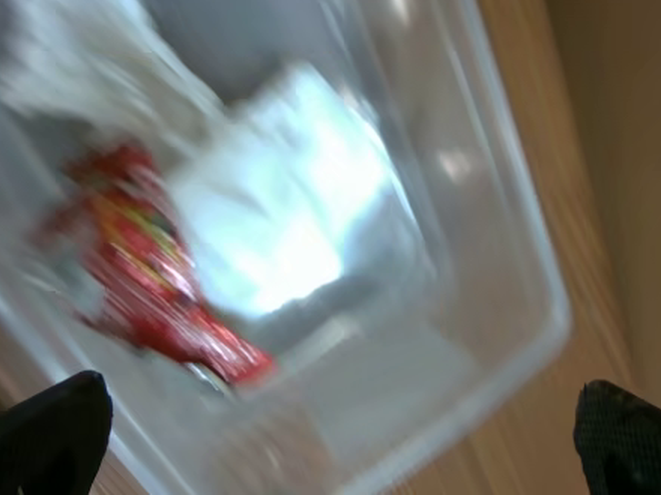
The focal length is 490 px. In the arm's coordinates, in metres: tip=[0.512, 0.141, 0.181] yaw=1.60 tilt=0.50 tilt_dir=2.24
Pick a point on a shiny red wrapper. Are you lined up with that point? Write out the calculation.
Shiny red wrapper: pixel (152, 312)
Going straight down, the gripper lands at: (217, 248)
Error right in the picture ≈ -0.031 m
Error up in the picture ≈ -0.024 m
Picture right, in the arm's axes = (cos(yaw), sin(yaw)) = (cos(1.60), sin(1.60)) = (-0.029, 1.000)
Picture up, in the arm's axes = (-sin(yaw), cos(yaw)) = (-1.000, -0.029)
Move = error right × picture right + error up × picture up = -0.031 × (-0.029, 1.000) + (-0.024) × (-1.000, -0.029) = (0.025, -0.030) m
Goal = tip + move = (0.512, 0.141) + (0.025, -0.030) = (0.537, 0.111) m
Length of the move = √(0.025² + (-0.030)²) = 0.039 m
Lined up (within 0.02 m)? 0.039 ≥ 0.02, so no
